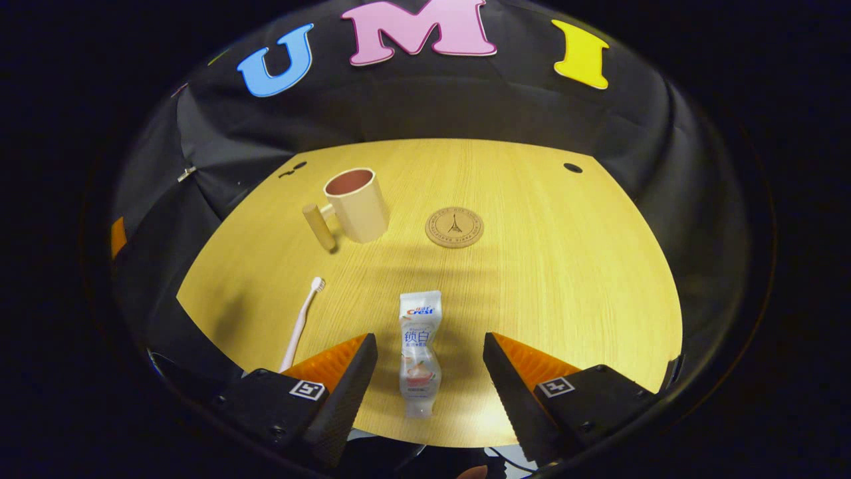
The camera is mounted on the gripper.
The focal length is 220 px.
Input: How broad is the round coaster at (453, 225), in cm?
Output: ~8.7 cm
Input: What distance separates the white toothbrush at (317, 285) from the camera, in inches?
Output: ~10.5 in
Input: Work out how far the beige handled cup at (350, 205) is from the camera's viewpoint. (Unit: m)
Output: ~0.265 m
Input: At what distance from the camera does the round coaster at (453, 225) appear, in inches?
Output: ~12.8 in
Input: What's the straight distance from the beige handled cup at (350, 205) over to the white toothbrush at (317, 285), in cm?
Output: ~13.1 cm
